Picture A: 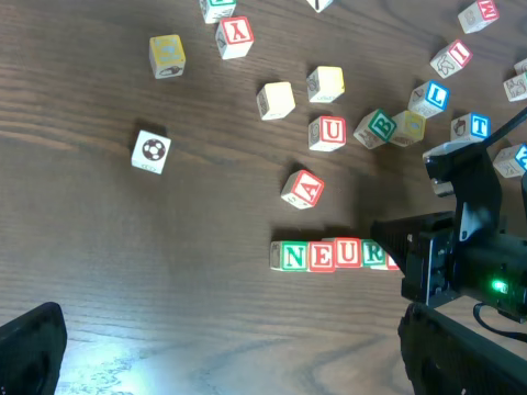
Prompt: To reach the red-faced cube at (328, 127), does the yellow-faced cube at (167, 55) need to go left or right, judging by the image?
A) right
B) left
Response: A)

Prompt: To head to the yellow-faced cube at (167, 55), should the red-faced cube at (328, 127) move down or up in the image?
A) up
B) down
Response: A)

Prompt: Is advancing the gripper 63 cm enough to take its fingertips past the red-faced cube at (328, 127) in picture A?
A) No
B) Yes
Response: B)

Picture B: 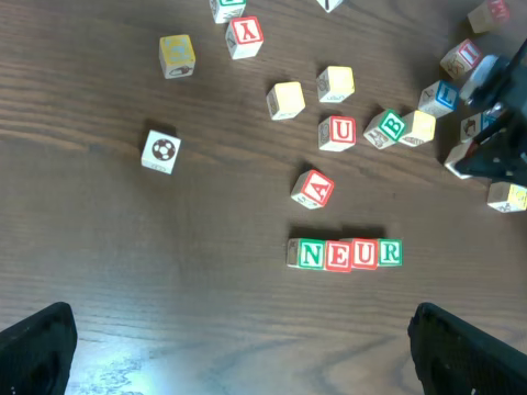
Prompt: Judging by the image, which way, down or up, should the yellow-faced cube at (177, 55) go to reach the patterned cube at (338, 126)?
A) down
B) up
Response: A)

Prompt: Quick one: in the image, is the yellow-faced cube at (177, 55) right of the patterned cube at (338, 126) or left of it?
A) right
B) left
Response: B)

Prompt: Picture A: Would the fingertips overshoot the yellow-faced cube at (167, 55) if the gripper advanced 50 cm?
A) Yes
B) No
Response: A)

